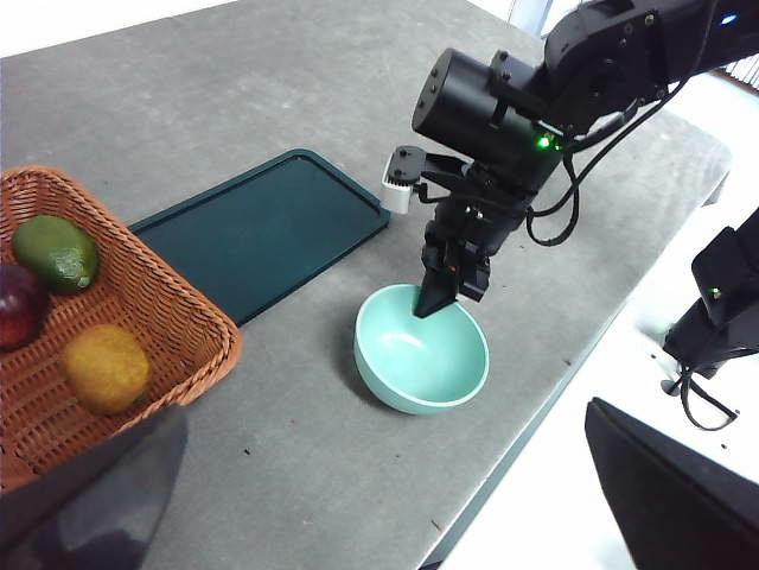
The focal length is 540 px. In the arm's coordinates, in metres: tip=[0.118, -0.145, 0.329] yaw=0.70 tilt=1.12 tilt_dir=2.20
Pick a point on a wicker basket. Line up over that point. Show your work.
Wicker basket: at (179, 311)
Spot straight below the gripper: below the picture
Offset right in the picture ≈ -0.139 m
Offset up in the picture ≈ 0.227 m
Picture right, in the arm's axes = (cos(yaw), sin(yaw)) = (cos(0.70), sin(0.70)) = (0.765, 0.644)
Picture up, in the arm's axes = (-sin(yaw), cos(yaw)) = (-0.644, 0.765)
Move = offset right · picture right + offset up · picture up = -0.139 · (0.765, 0.644) + 0.227 · (-0.644, 0.765) = (-0.253, 0.084) m
Target = tip + move = (0.118, -0.145) + (-0.253, 0.084) = (-0.135, -0.061) m
Distance to move = √((-0.253)² + 0.084²) = 0.267 m
Already lined up (within 0.02 m)? 0.267 ≥ 0.02, so no
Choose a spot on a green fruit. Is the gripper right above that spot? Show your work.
Green fruit: at (55, 252)
Spot straight below the gripper: below the picture
Offset right in the picture ≈ -0.245 m
Offset up in the picture ≈ 0.265 m
Picture right, in the arm's axes = (cos(yaw), sin(yaw)) = (cos(0.70), sin(0.70)) = (0.765, 0.644)
Picture up, in the arm's axes = (-sin(yaw), cos(yaw)) = (-0.644, 0.765)
Move = offset right · picture right + offset up · picture up = -0.245 · (0.765, 0.644) + 0.265 · (-0.644, 0.765) = (-0.358, 0.045) m
Target = tip + move = (0.118, -0.145) + (-0.358, 0.045) = (-0.240, -0.100) m
Distance to move = √((-0.358)² + 0.045²) = 0.361 m
Lined up (within 0.02 m)? 0.361 ≥ 0.02, so no
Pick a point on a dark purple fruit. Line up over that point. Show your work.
Dark purple fruit: at (18, 306)
Spot straight below the gripper: below the picture
Offset right in the picture ≈ -0.252 m
Offset up in the picture ≈ 0.210 m
Picture right, in the arm's axes = (cos(yaw), sin(yaw)) = (cos(0.70), sin(0.70)) = (0.765, 0.644)
Picture up, in the arm's axes = (-sin(yaw), cos(yaw)) = (-0.644, 0.765)
Move = offset right · picture right + offset up · picture up = -0.252 · (0.765, 0.644) + 0.210 · (-0.644, 0.765) = (-0.328, -0.002) m
Target = tip + move = (0.118, -0.145) + (-0.328, -0.002) = (-0.210, -0.147) m
Distance to move = √((-0.328)² + (-0.002)²) = 0.328 m
Already lined up (within 0.02 m)? 0.328 ≥ 0.02, so no
